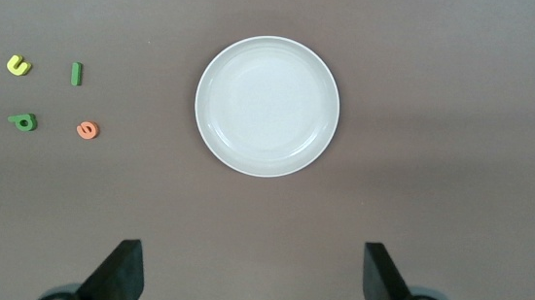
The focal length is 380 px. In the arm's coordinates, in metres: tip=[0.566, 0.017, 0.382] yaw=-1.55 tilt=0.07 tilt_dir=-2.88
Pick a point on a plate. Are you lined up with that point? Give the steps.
Plate: at (267, 98)
Where the gripper would land: (266, 107)
Offset right in the picture ≈ 0.001 m
Offset up in the picture ≈ 0.013 m
Picture right, in the arm's axes = (cos(yaw), sin(yaw)) = (cos(-1.55), sin(-1.55)) = (0.021, -1.000)
Picture up, in the arm's axes = (-sin(yaw), cos(yaw)) = (1.000, 0.021)
Move = offset right * picture right + offset up * picture up = 0.001 * (0.021, -1.000) + 0.013 * (1.000, 0.021) = (0.013, -0.001) m
Target = tip + move = (0.566, 0.017) + (0.013, -0.001) = (0.579, 0.016) m
Distance to move = sqrt(0.013^2 + (-0.001)^2) = 0.013 m
Lined up (within 0.02 m)? 0.013 < 0.02, so yes
